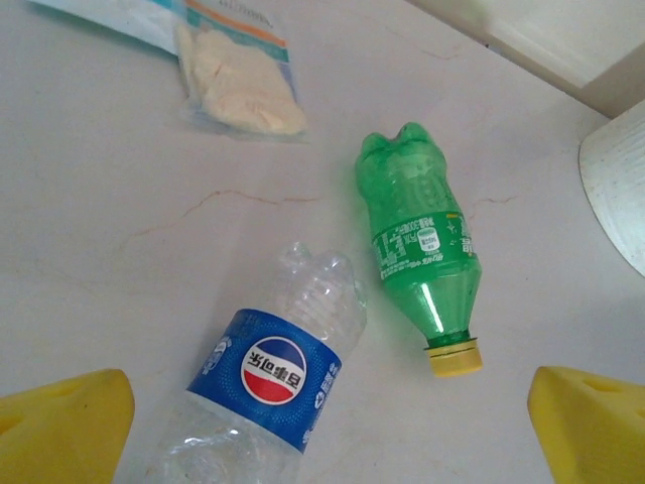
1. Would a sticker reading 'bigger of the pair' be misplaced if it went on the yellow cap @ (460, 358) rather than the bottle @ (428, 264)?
yes
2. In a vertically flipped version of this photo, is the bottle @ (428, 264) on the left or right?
right
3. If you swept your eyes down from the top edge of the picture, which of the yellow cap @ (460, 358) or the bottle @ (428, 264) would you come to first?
the bottle
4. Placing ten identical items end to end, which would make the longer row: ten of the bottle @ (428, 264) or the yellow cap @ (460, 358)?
the bottle
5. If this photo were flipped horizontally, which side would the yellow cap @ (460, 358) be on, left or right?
left
